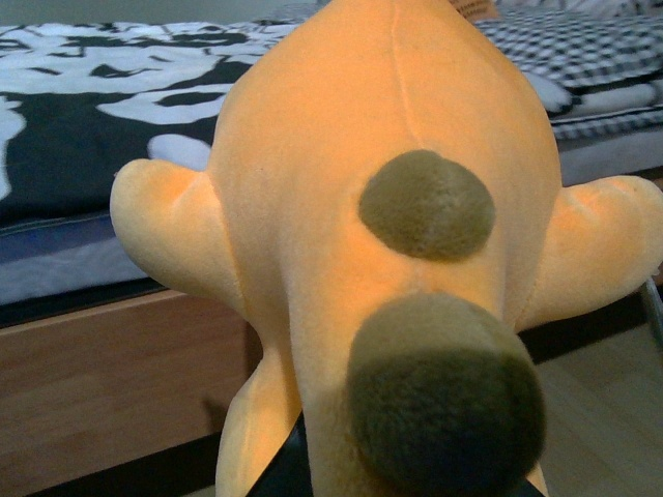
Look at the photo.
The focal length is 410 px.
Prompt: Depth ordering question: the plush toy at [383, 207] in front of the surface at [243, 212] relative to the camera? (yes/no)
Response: Yes

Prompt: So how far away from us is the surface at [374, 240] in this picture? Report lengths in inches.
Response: 2.5 in

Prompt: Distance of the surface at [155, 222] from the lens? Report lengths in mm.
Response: 118 mm

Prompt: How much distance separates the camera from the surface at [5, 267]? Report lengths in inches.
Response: 9.4 in

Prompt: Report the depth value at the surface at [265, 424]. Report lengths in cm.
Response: 11.0 cm

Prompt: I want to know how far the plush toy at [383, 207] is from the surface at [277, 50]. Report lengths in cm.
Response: 7.3 cm

